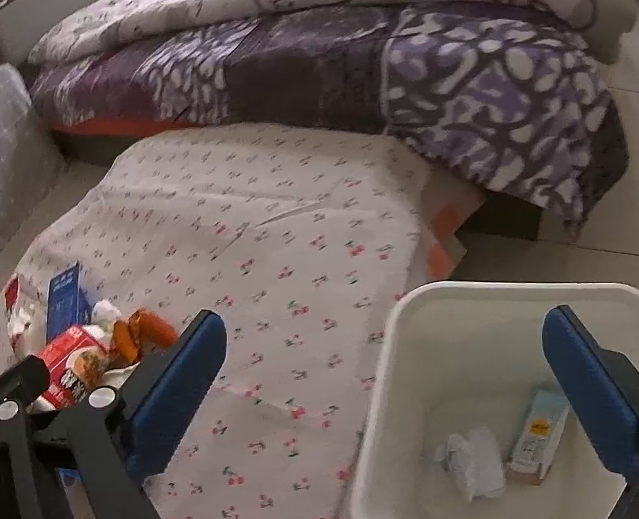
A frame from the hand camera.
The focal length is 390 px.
> which one closer to camera, the white bin seen at (528, 293) or the surface at (458, 333)?
the white bin seen at (528, 293)
> Please give distance of the small carton seen at (539, 434) from the crumpled tissue seen at (470, 460).
approx. 84 millimeters
> Kindly provide the distance between the white bin seen at (528, 293) and the surface at (595, 312).
approx. 67 millimeters
> I need the depth offset of the surface at (160, 69) relative to the crumpled tissue seen at (470, 460), please.
approx. 288 millimeters
> So how far away from us is the surface at (251, 352) in this picture?
approx. 323 millimeters
> Camera-to-surface at (256, 152) range?
approx. 492 millimeters
